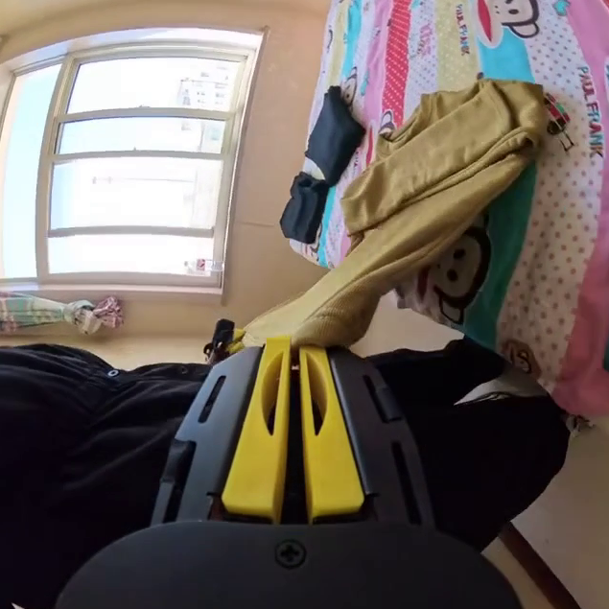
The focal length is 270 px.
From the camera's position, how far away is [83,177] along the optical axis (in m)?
1.42

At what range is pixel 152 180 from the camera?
159.2 centimetres

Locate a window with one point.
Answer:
(127, 155)

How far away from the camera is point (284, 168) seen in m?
1.60

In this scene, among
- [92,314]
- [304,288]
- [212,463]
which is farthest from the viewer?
[304,288]

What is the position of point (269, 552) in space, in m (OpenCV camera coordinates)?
(-0.006, 0.047, 0.037)

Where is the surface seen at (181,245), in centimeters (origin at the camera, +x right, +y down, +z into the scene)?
(-85.7, -44.1, 176.3)

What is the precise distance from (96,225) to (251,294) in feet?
4.18

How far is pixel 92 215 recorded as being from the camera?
1522mm

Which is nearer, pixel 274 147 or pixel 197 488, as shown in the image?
pixel 197 488

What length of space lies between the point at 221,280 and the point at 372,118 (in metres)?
1.41

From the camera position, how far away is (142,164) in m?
1.53

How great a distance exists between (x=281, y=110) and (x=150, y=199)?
1048 mm

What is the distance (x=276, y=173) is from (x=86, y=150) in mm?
1400

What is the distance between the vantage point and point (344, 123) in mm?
775

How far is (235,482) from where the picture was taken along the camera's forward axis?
0.184 ft

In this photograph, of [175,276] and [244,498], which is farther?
[175,276]

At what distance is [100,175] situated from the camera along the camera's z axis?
1.46 meters
